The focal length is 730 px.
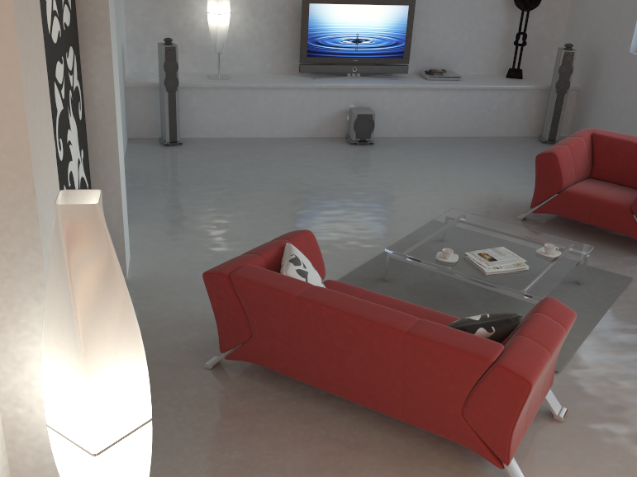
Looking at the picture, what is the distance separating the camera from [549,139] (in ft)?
30.2

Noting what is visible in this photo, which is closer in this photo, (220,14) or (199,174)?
(199,174)

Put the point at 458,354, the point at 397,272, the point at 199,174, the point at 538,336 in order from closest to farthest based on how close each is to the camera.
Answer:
the point at 458,354 < the point at 538,336 < the point at 397,272 < the point at 199,174

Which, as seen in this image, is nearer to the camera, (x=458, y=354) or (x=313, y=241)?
(x=458, y=354)

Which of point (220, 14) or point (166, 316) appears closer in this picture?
point (166, 316)

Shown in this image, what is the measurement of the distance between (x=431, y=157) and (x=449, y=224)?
2758 mm

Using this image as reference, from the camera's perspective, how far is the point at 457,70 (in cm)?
959

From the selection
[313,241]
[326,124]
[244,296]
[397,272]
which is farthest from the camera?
[326,124]

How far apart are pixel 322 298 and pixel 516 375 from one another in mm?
1000

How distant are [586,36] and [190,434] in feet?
24.6

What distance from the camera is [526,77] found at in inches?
377

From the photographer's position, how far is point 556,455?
12.4ft

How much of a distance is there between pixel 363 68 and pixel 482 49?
1620mm

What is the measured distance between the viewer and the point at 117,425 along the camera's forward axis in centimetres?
208

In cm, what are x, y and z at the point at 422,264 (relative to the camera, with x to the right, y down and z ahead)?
(74, 19, 525)

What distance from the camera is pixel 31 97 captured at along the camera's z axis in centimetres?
209

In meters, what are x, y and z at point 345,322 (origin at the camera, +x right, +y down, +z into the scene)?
(0.13, 0.41, 3.55)

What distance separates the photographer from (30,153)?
205 cm

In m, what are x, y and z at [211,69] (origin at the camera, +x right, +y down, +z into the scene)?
(-1.31, -2.07, 9.03)

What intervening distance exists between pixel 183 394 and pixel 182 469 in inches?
24.7

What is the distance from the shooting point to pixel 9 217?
2.11 meters

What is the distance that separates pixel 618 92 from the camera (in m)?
8.49

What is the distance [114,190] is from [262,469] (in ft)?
7.76
